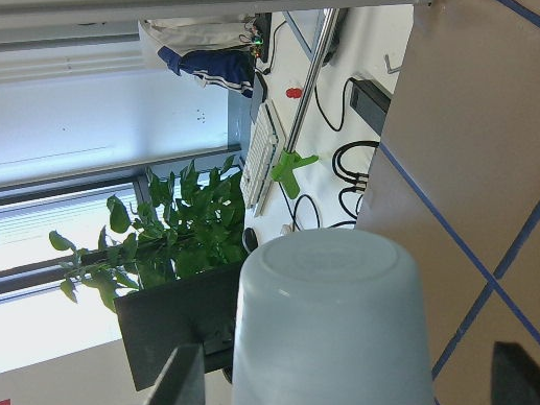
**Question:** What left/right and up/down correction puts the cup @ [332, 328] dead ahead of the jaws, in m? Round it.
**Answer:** 0.00 m to the left, 0.02 m up

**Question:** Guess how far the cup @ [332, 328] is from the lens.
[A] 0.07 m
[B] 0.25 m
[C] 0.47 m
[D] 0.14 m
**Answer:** [D] 0.14 m

